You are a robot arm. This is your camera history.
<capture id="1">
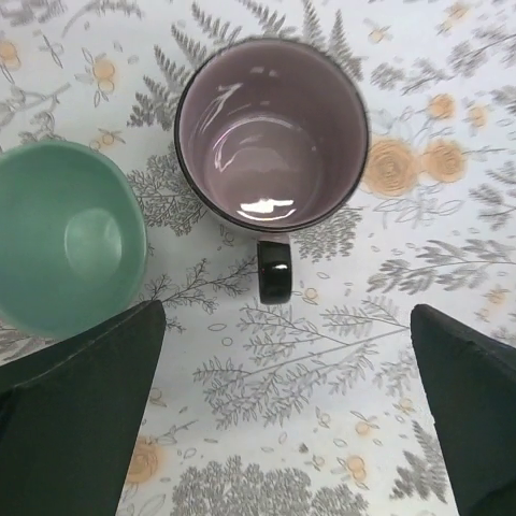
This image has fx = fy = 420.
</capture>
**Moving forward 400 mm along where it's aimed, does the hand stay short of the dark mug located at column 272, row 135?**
No.

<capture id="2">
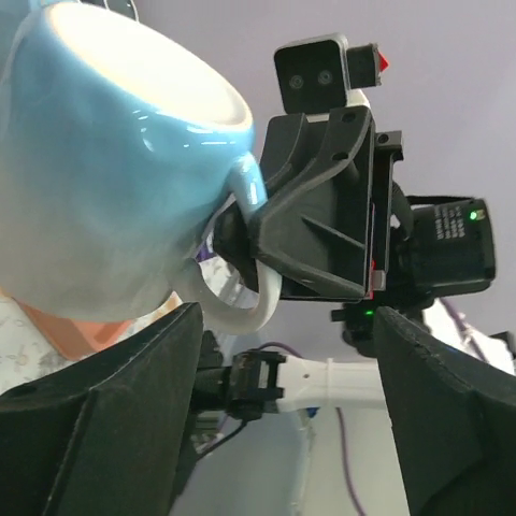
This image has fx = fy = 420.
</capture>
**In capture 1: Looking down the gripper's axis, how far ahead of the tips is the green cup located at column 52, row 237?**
About 86 mm.

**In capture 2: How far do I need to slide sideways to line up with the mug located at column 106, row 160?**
51 mm to the left.

